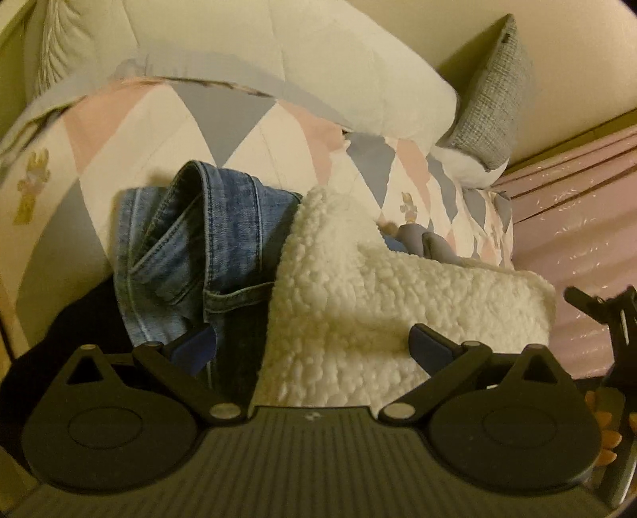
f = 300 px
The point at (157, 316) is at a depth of 18 cm.
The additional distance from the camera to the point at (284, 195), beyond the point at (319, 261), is 4 cm.
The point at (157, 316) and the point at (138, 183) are 12 cm apart.
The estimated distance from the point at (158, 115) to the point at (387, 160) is 38 cm.
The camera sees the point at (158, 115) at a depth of 24 cm.
